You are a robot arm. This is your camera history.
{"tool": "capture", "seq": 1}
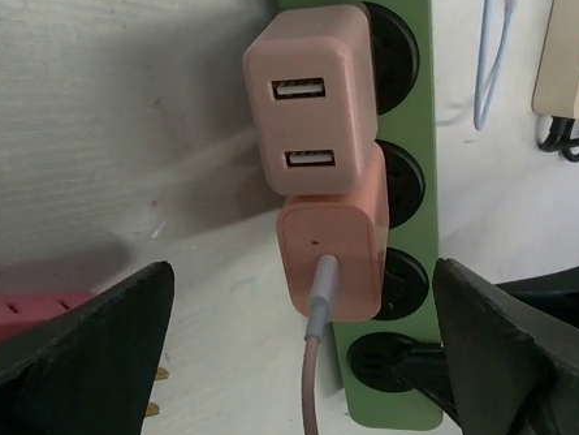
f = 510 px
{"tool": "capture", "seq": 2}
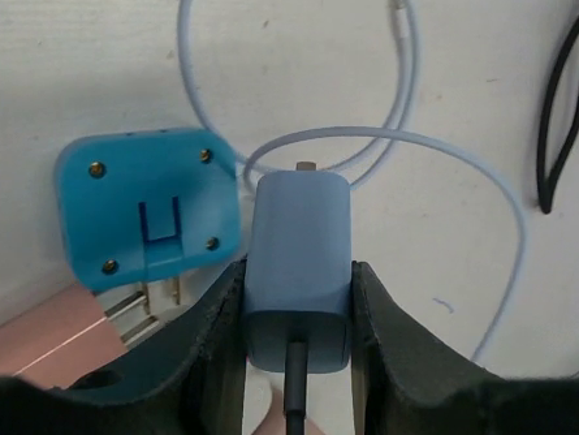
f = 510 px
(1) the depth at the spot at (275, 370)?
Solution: Around 13.6 centimetres.
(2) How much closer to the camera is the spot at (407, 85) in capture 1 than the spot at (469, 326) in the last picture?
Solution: 19.2 centimetres.
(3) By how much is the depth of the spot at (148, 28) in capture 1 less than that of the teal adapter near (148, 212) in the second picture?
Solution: 4.8 centimetres.
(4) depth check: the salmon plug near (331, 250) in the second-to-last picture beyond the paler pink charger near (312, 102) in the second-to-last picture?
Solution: Yes.
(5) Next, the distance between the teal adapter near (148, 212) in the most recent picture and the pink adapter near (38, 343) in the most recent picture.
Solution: Around 5.5 centimetres.
